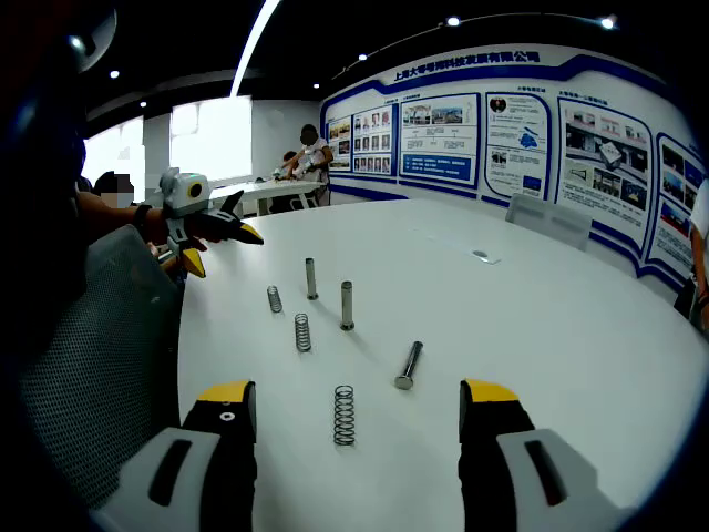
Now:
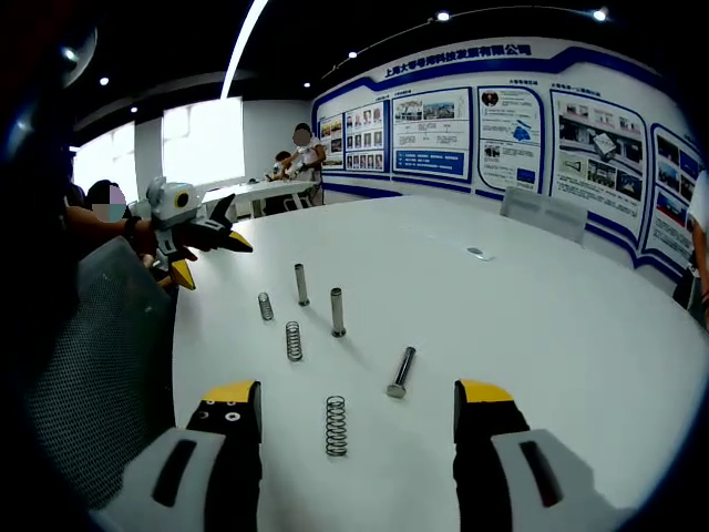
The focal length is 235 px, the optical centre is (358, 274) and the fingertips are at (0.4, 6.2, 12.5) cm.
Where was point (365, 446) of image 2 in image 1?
[371, 437]
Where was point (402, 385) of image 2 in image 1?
[410, 377]
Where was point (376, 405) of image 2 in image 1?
[383, 396]
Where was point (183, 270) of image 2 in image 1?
[194, 258]
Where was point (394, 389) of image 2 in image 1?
[402, 381]
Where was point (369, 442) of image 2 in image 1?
[376, 434]
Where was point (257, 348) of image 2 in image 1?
[265, 340]
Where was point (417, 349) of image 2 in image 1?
[424, 344]
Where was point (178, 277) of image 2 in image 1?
[189, 265]
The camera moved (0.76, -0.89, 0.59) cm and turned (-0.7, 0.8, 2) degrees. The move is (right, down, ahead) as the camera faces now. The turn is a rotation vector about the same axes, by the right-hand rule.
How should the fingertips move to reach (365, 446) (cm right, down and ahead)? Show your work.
In image 1: (371, 437)
Lens distortion: too large to triangulate
Depth ≈ 14.4 cm
Right of the camera ≈ 0.5 cm
Down from the camera ≈ 13.1 cm
From the fingertips = (right, down, depth) - fingertips = (0.5, 13.1, 14.4) - (0.4, 6.2, 12.5) = (0.1, 6.9, 1.9) cm
Is that point where the fingertips would close? no
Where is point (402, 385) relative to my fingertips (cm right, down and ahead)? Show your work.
In image 1: (410, 377)
Lens distortion: small
With the camera's turn undone = (410, 377) rotated by (0.7, -0.8, -2) degrees = (410, 371)
Disparity in y = 371 - 385 = -14 px
Pixels from centre = 371 - 274 = 97 px
Depth = (focal length · move down - pixels from centre · move ahead) / disparity = (235 · (-0.89) - 97 · 0.59) / (-14) = (-209.15 - 57.23) / (-14) = -266.38 / (-14) = 19.0 cm
Right of the camera ≈ 3.9 cm
Down from the camera ≈ 9.9 cm
From the fingertips = (right, down, depth) - fingertips = (3.9, 9.9, 19.0) - (0.4, 6.2, 12.5) = (3.5, 3.7, 6.5) cm
Is that point where the fingertips would close? no
